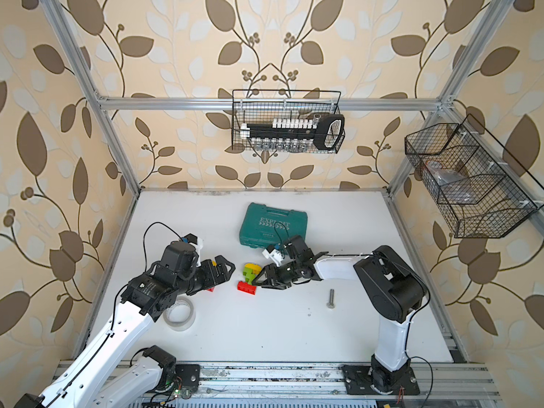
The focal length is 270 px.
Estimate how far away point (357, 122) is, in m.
0.999
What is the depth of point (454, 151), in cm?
85.1
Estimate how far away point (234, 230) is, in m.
1.067
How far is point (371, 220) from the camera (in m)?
1.127
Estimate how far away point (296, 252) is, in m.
0.805
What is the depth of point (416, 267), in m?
1.011
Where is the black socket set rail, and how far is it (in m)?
(326, 131), 0.850 m
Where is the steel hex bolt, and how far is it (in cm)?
(330, 304), 88.1 cm
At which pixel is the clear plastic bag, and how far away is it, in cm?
(455, 186), 71.0 cm
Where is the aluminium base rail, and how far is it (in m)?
(219, 381), 0.766 m
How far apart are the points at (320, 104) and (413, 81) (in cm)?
30.5
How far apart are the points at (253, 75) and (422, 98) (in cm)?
58.8
